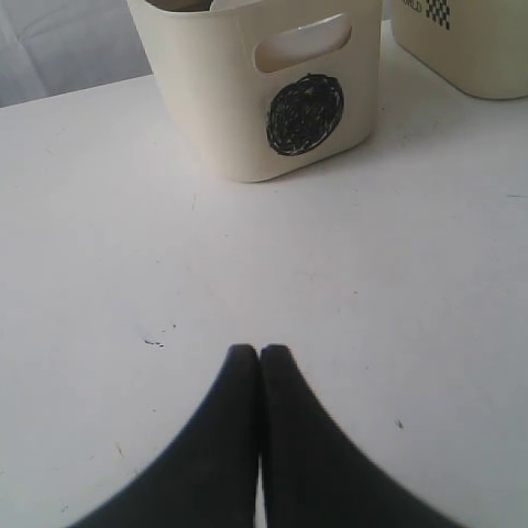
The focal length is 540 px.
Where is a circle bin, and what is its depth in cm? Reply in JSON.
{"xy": [264, 114], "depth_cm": 41.8}
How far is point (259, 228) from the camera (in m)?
0.421
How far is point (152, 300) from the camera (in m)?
0.375
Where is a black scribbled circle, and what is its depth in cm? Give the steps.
Location: (305, 112)
Endpoints: (268, 135), (342, 94)
Size in pixels = √((342 - 268)² + (135 - 94)²) = 85 px
True size ≈ 6.8 cm
Depth = focal length · true size / size in pixels = 540 · 6.8 / 85 = 43.2 cm
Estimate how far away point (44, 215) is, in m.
0.488
